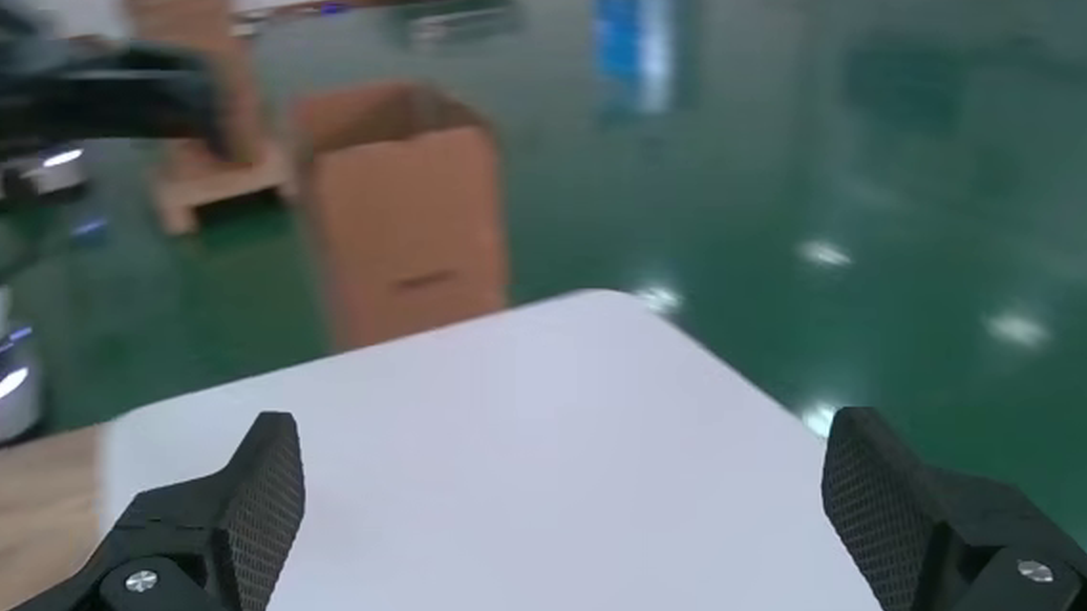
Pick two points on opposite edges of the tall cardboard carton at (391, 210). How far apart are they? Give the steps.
Actual span ≈ 29.9 cm
Opposite edges: (305, 225), (501, 193)
Span in pixels = sqrt((501 - 305)^2 + (225 - 193)^2) = 199 px
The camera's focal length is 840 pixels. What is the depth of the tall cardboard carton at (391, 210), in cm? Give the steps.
Depth = focal length * actual span / span in pixels = 840 * 29.9 / 199 = 126.2 cm
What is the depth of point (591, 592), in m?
0.599
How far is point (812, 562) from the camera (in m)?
0.603
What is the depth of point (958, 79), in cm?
364.3
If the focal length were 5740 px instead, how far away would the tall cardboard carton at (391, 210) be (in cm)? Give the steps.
Depth = focal length * actual span / span in pixels = 5740 * 29.9 / 199 = 862.4 cm
